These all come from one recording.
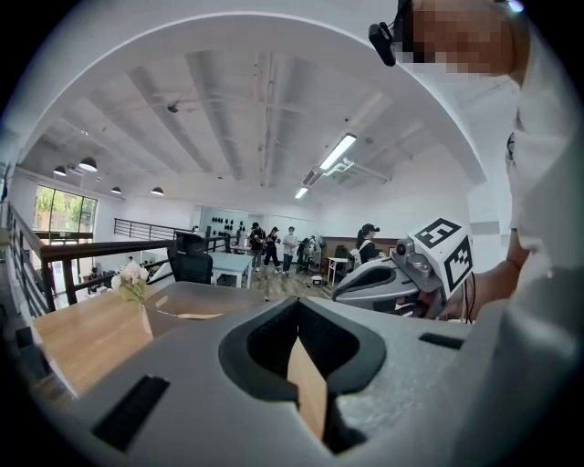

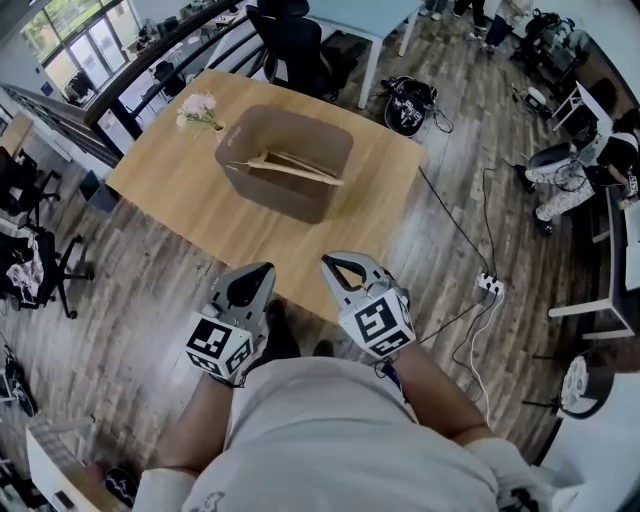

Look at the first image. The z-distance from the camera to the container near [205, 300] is 0.48 m.
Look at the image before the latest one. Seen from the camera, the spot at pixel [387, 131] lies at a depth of 1.82 m.
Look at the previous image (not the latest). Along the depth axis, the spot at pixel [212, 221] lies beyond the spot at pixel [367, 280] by 5.19 m.
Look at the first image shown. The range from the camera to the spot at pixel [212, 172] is 5.28 m.
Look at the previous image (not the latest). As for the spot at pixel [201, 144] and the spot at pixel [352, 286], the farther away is the spot at pixel [201, 144].
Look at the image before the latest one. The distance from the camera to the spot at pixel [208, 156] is 4.09 m.
